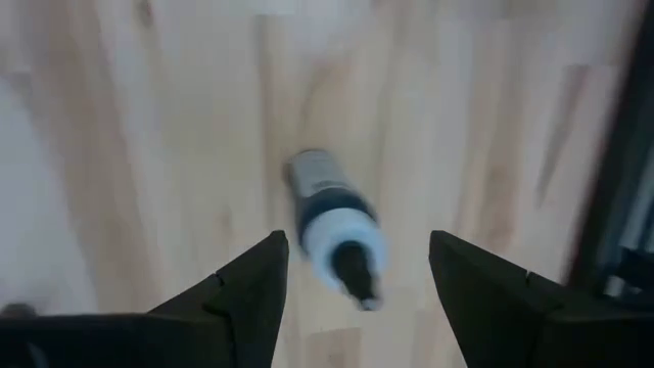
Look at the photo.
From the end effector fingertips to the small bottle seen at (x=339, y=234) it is 7 millimeters.
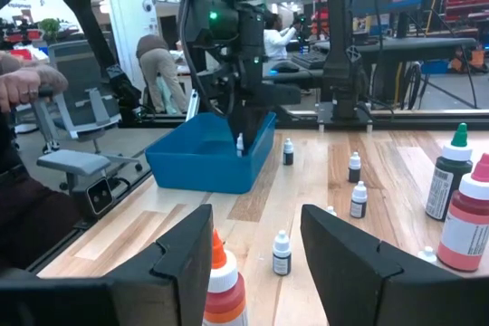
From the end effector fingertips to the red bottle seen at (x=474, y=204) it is 264 millimeters.
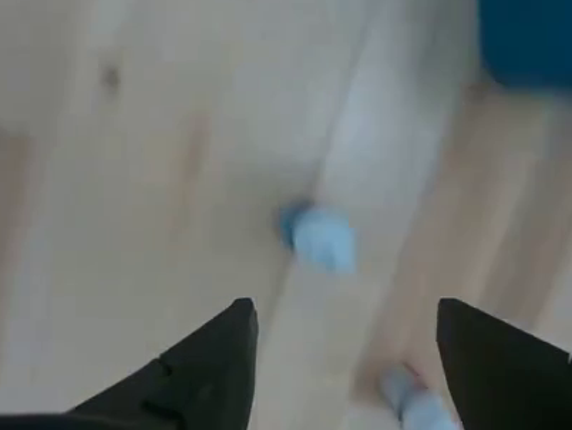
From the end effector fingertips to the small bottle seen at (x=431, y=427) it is 88 millimeters.
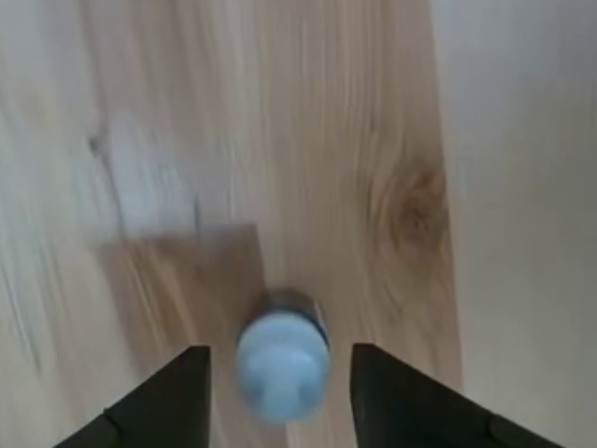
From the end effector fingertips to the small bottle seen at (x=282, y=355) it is 9 millimeters.
